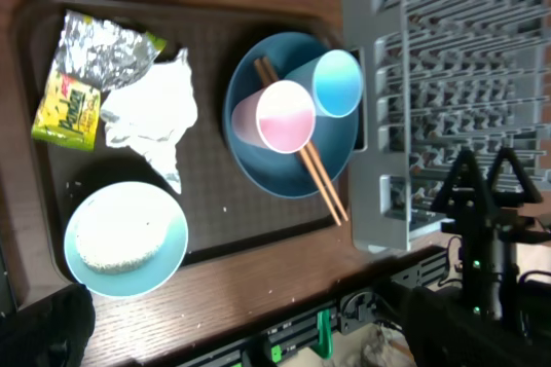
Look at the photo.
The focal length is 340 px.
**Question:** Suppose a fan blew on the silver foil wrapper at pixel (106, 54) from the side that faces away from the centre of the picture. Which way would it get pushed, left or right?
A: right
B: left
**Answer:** A

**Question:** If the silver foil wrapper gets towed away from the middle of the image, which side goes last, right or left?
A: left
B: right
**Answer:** B

